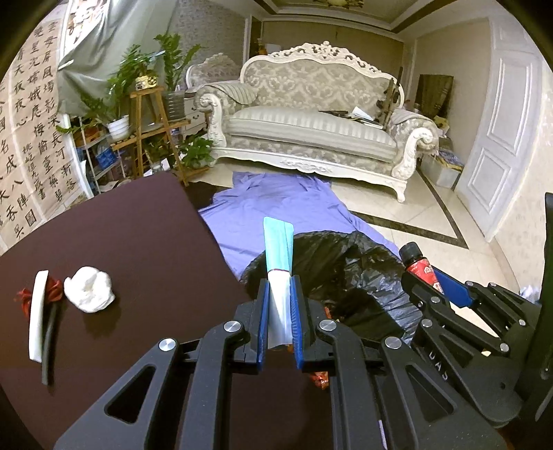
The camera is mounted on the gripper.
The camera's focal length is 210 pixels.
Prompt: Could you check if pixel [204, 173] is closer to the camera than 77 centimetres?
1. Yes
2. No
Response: 2

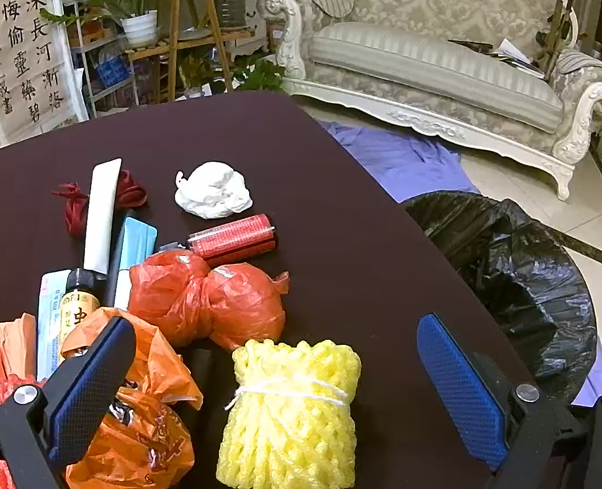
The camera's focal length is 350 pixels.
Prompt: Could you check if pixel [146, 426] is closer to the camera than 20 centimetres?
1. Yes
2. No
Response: 1

